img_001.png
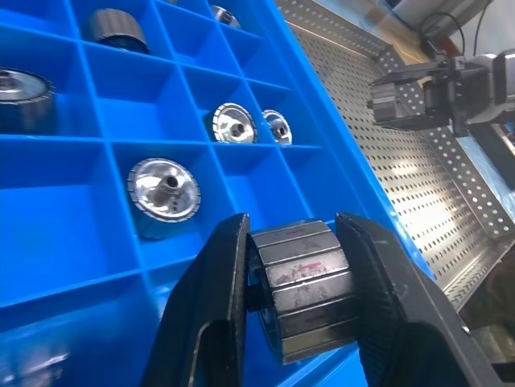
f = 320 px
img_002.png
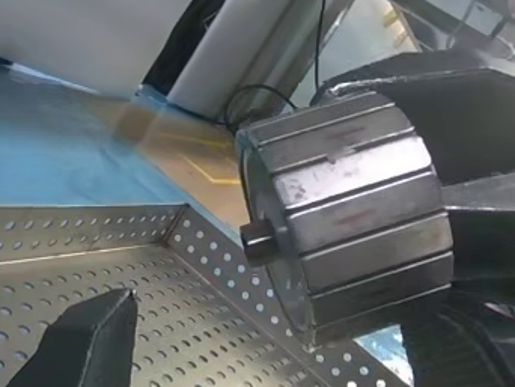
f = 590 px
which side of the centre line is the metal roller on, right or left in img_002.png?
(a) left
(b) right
(b) right

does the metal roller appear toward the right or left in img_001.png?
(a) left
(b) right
(a) left

